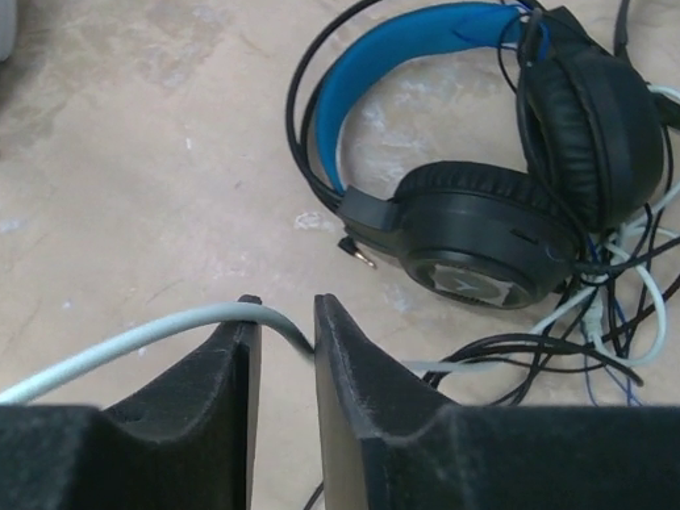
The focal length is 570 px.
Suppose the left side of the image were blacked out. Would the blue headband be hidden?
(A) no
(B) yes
A
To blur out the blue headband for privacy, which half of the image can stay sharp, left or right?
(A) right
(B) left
B
